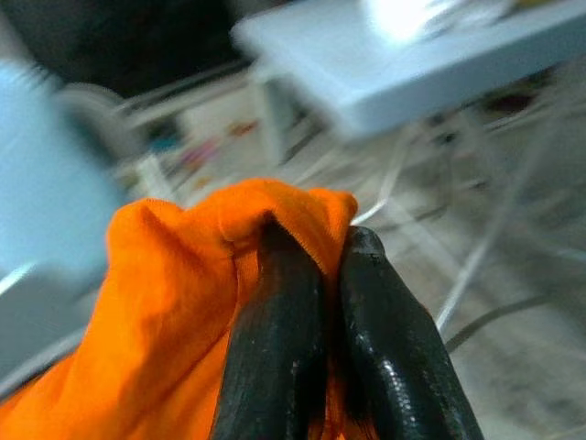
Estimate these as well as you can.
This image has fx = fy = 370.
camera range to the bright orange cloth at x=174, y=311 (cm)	8.3
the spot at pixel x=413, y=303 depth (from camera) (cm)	6.3
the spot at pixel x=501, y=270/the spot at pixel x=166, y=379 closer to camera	spot at pixel x=166, y=379
